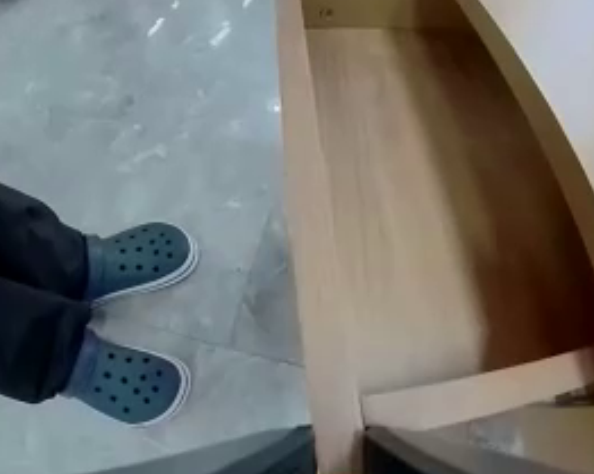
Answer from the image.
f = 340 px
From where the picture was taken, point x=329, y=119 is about 232 mm away.
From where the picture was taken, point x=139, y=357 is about 483 mm away.
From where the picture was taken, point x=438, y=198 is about 196 mm away.
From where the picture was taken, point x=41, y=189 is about 708 mm away.
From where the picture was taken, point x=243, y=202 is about 650 mm away.
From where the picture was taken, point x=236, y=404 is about 495 mm away.
